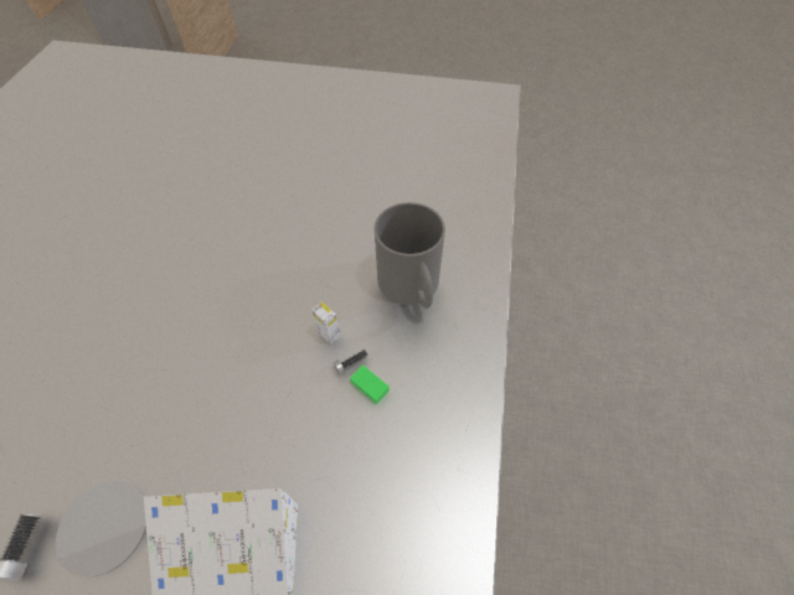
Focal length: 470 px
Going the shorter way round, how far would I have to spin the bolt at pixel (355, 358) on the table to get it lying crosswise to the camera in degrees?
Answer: 32
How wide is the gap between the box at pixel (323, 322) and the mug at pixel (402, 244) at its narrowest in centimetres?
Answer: 8
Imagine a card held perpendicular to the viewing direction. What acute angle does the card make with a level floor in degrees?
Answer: 33
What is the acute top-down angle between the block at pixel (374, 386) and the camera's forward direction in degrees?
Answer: 49
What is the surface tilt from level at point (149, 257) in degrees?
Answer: 0
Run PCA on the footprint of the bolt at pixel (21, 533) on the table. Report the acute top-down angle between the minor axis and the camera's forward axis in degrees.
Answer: 86
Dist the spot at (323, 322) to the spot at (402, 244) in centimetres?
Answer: 17
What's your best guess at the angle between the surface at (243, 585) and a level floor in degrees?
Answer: 37
